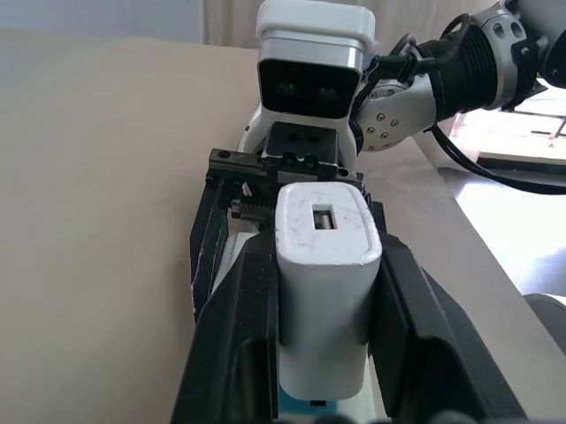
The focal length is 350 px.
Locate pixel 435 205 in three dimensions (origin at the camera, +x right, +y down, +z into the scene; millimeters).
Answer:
(118, -6, 271)

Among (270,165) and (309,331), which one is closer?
(309,331)

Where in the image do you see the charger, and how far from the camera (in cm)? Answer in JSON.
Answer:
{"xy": [325, 291], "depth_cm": 7.1}

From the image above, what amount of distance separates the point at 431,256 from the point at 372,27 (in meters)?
0.148

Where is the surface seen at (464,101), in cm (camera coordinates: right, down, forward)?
(12.9, -8.0, 24.6)

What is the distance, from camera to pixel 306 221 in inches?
3.13

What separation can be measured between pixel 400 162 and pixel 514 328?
177 millimetres

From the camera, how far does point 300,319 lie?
76 millimetres

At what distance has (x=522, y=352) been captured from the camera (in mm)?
171

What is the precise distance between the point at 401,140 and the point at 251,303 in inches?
9.51

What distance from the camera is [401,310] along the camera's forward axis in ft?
0.210

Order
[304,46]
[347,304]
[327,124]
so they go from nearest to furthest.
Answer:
[347,304] → [304,46] → [327,124]

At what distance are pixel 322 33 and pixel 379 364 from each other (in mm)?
114

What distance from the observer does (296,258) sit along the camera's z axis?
70 millimetres

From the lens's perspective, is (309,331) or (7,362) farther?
(7,362)

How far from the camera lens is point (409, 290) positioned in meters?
0.067

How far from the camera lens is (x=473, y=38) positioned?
0.755ft

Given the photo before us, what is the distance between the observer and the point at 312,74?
136 mm
